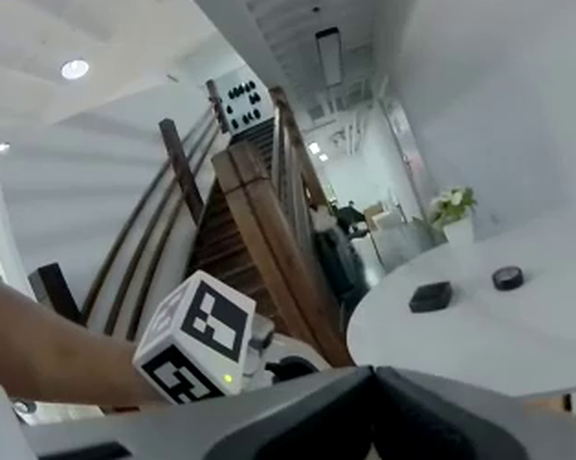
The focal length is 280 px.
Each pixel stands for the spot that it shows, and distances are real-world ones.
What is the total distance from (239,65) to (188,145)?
3217mm

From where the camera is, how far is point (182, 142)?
3600 millimetres

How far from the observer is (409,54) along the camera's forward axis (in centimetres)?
195.2

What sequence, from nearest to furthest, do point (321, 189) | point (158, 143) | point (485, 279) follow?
point (485, 279), point (321, 189), point (158, 143)

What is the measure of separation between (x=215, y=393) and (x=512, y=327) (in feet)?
1.076

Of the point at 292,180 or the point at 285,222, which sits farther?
the point at 292,180

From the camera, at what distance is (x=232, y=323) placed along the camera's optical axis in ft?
0.756

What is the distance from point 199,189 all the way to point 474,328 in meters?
3.497

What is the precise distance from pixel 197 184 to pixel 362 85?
2.744 metres

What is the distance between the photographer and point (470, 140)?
156.5cm

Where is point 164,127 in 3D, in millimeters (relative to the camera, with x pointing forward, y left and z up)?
(3299, 1526, 1198)

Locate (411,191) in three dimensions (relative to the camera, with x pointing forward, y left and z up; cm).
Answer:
(386.9, -185.0, 60.2)

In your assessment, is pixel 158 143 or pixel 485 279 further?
pixel 158 143

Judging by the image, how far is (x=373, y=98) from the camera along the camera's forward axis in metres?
3.877

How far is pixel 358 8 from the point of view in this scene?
2.132m

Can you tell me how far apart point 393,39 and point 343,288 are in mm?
2372

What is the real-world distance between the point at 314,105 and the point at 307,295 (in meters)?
3.847

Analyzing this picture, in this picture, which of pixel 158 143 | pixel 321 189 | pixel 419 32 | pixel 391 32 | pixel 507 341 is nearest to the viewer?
pixel 507 341

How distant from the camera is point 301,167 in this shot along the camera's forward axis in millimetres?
2820

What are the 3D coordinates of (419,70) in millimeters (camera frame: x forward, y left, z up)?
(1924, -1011, 1361)

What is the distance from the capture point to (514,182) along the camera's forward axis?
1.215m

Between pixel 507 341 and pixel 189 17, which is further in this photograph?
pixel 189 17

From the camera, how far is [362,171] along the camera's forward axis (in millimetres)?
4683
